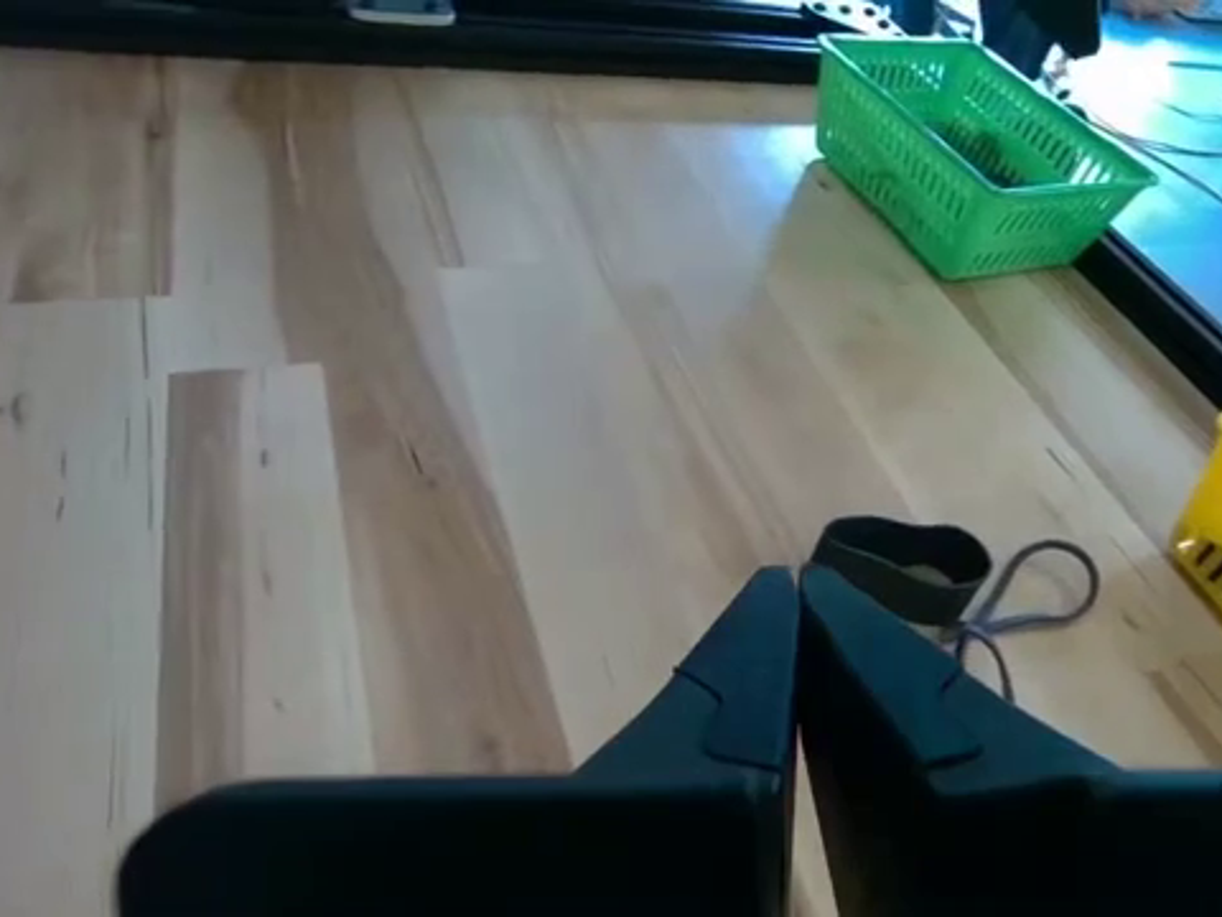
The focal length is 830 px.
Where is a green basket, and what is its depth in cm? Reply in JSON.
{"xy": [996, 149], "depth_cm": 46.3}
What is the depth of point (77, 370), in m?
0.25
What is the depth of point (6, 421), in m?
0.23
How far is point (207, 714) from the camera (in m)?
0.19
